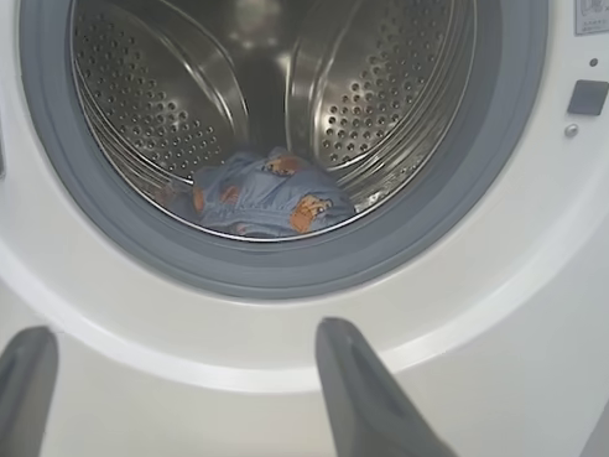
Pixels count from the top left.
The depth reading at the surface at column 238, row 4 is 71 cm.
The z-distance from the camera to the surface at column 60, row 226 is 42 cm.
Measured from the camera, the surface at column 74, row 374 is 45 cm away.
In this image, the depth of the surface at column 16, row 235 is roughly 42 cm.
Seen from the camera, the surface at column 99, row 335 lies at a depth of 45 cm.
